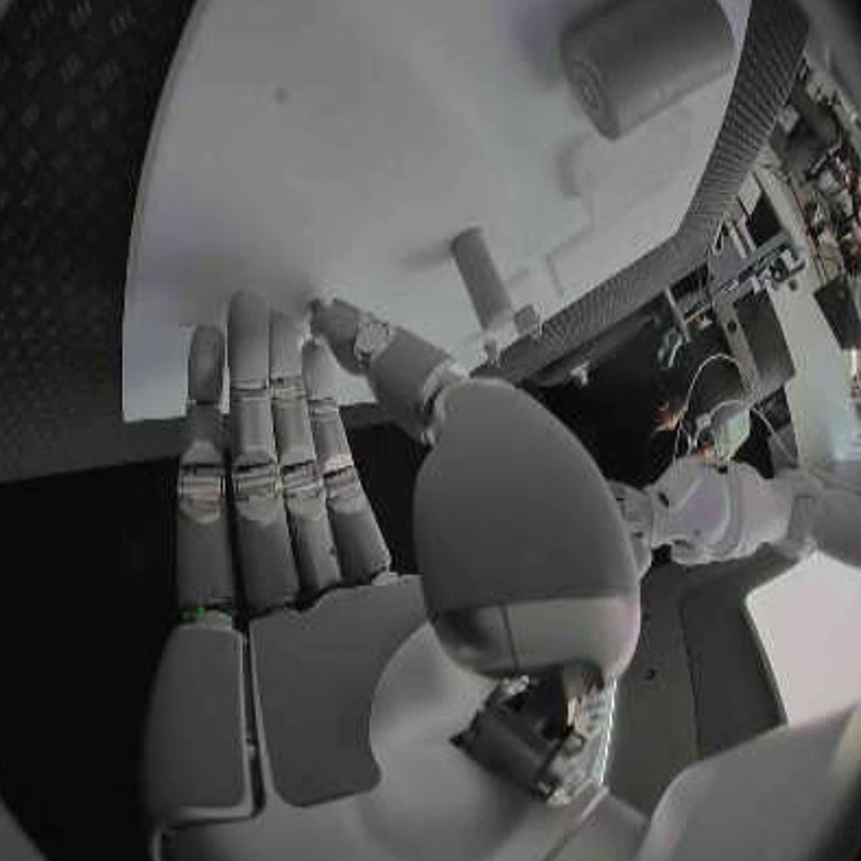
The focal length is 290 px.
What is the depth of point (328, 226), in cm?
10.2
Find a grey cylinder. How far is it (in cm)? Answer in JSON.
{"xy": [484, 285], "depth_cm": 12.1}
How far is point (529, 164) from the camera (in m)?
0.111
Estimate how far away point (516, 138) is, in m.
0.097
